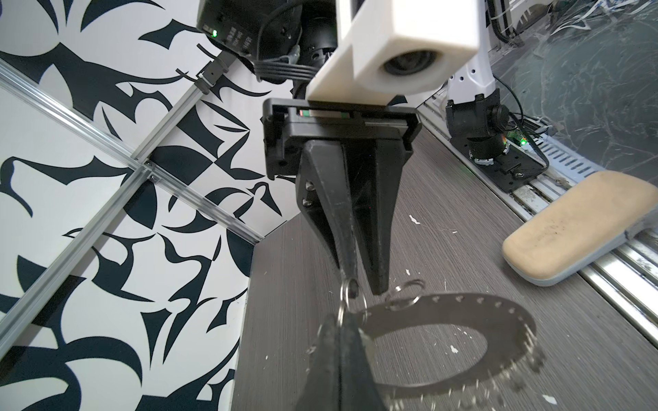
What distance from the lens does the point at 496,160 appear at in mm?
458

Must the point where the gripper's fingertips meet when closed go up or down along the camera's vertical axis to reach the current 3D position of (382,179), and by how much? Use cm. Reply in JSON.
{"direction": "up", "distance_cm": 6.0}

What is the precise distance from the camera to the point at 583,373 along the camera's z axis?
26.1 centimetres

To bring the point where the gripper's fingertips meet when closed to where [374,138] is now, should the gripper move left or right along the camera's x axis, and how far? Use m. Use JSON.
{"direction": "right", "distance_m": 0.022}

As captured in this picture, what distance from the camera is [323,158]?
0.125 m

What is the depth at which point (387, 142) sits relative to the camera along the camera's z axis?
137 mm

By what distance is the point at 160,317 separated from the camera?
54.3 centimetres

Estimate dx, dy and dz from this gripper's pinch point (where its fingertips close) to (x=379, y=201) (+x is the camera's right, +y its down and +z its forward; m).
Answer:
(0.024, -0.048, 0.035)

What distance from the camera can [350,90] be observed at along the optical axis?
0.405ft

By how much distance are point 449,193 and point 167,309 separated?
712 millimetres

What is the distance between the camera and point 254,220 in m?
0.888

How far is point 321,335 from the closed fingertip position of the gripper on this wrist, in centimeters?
1.7

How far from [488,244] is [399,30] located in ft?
1.397

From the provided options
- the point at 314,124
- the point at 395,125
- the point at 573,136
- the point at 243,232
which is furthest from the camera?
the point at 243,232

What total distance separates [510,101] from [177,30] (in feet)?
2.558

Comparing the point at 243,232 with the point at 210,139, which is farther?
the point at 243,232

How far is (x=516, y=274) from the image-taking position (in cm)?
34.8

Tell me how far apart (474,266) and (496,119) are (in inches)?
9.27

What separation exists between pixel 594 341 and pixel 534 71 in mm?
531

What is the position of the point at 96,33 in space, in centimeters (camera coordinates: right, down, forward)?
(-53.8, -33.8, 51.1)

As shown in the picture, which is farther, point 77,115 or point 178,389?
point 77,115

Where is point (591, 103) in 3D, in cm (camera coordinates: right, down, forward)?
(46.4, -15.9, 42.0)

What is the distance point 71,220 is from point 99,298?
0.173 metres

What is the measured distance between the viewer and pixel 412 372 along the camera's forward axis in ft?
1.171

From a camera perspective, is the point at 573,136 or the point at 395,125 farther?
the point at 573,136

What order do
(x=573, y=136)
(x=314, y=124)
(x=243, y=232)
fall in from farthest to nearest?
1. (x=243, y=232)
2. (x=573, y=136)
3. (x=314, y=124)

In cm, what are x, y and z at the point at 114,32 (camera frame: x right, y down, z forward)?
(-50.1, -34.4, 51.5)
